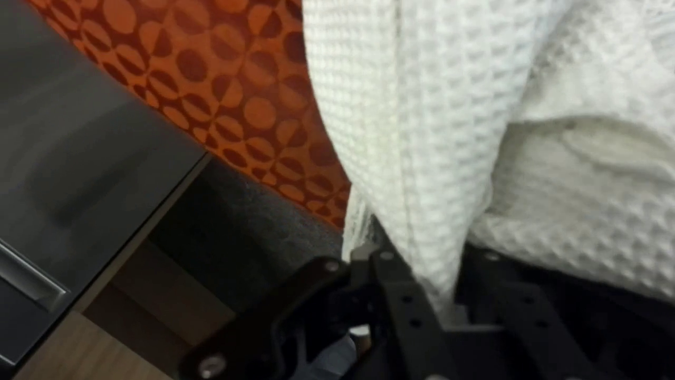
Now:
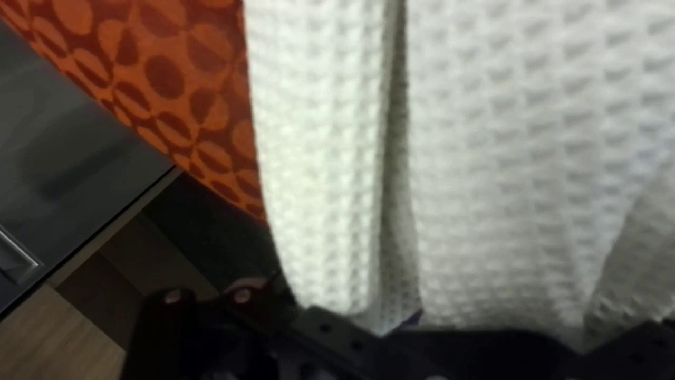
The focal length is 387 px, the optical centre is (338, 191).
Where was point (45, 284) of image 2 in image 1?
[72, 310]
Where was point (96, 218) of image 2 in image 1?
[110, 242]
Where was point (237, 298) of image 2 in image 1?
on the gripper
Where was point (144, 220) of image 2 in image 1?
[147, 244]
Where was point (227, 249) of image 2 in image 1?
[232, 262]
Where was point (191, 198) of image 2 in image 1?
[191, 216]
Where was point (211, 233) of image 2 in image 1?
[214, 247]
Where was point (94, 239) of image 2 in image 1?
[111, 263]
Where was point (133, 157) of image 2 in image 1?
[137, 181]
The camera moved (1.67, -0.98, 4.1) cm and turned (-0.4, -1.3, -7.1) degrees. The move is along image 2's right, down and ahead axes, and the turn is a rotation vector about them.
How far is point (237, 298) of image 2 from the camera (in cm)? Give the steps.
In image 1: it moves with the camera, so can't triangulate
Depth by eye ≈ 11.2 cm
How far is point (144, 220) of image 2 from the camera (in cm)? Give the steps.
In image 1: (147, 244)
Lens distortion: small
Corrected for the turn = (147, 244) rotated by (0.4, 1.3, 7.1) degrees = (153, 218)
Parallax in x = 153 - 144 = 9 px, too small to triangulate
Depth by eye ≈ 150.9 cm
